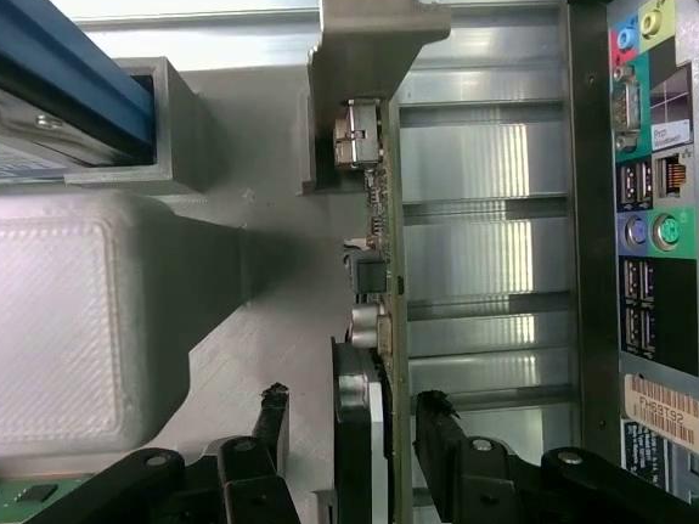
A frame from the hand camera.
farther target (the surface at 505,336, the gpu near 354,449): the surface at 505,336
3D distance between the gpu near 354,449 and the surface at 557,135: 154 mm
range the surface at 676,6 to the surface at 255,218: 157 mm
the surface at 557,135 farther than the surface at 120,75 by: 76 mm
the surface at 182,305 depth (from camera): 64 mm
the surface at 255,218 camera range: 188 mm
camera depth of the surface at 588,483: 91 mm
depth at the surface at 676,6: 151 mm
